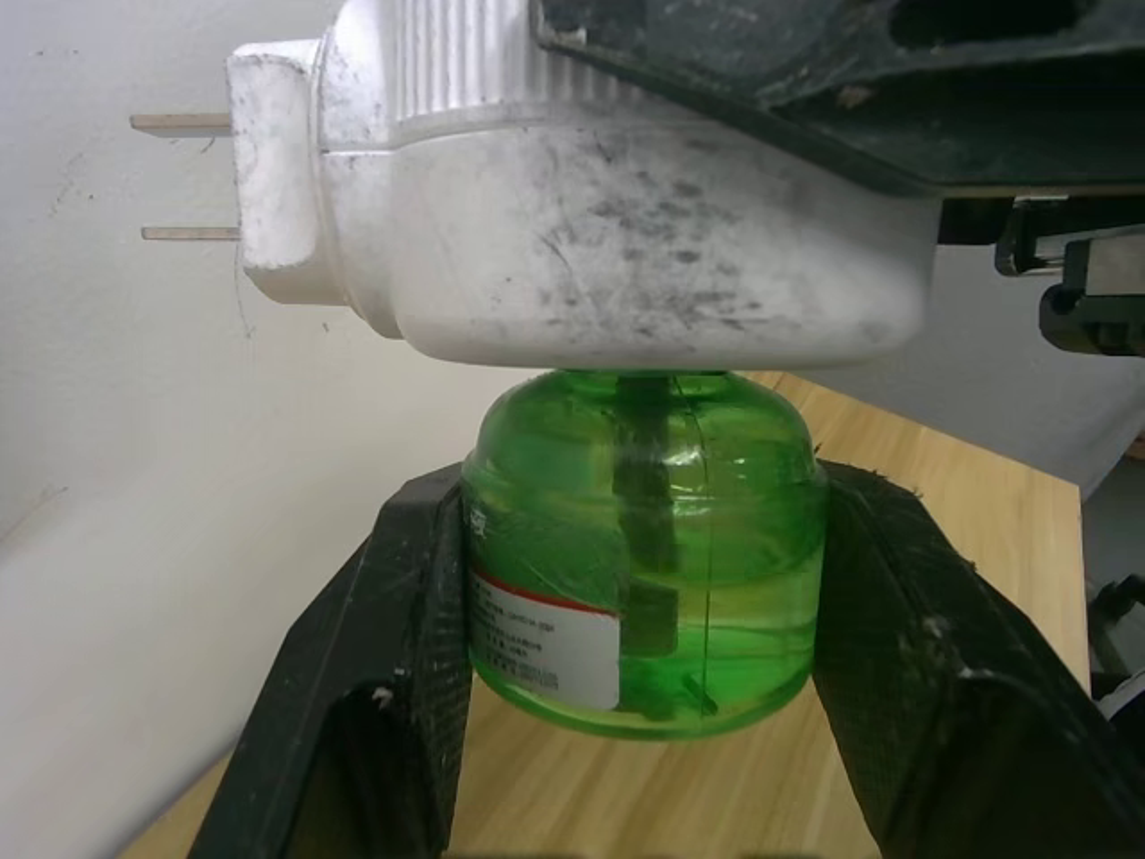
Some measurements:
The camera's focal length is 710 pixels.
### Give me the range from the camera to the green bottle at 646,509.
7 cm

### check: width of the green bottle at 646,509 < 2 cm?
Nope

